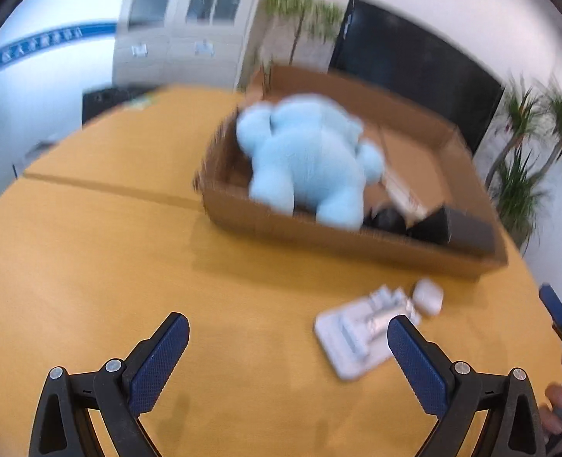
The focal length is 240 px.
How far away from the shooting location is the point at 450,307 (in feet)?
0.833

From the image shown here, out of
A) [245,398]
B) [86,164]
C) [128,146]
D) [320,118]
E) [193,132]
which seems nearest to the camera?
[245,398]

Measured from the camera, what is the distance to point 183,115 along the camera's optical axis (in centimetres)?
53.6

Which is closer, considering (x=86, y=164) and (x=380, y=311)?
(x=380, y=311)

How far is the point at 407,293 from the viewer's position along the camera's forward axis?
25.6cm

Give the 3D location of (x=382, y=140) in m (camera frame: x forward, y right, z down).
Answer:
(0.434, 0.204, -0.182)

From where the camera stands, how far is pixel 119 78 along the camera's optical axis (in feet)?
3.108

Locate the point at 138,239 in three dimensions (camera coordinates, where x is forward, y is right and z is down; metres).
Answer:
(0.227, -0.155, 0.010)

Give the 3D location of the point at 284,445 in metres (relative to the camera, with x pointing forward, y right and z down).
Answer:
(0.120, 0.002, 0.154)

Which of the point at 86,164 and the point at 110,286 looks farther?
the point at 86,164

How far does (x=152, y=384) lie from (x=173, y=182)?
11.65 inches

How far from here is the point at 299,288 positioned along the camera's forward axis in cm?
23.1

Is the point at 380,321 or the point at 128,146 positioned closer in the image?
the point at 380,321

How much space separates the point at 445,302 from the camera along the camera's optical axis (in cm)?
25.9

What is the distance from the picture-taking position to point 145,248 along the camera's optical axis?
22.2 centimetres

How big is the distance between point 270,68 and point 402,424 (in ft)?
1.845

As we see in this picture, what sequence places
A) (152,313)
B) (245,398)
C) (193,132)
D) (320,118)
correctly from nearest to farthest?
(245,398) < (152,313) < (320,118) < (193,132)

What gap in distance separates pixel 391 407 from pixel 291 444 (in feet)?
0.316

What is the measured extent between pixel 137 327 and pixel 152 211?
0.488ft

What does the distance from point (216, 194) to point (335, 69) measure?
1.185m

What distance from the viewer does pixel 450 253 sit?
0.756 feet

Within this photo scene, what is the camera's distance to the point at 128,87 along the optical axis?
0.820m

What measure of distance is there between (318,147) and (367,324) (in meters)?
0.173
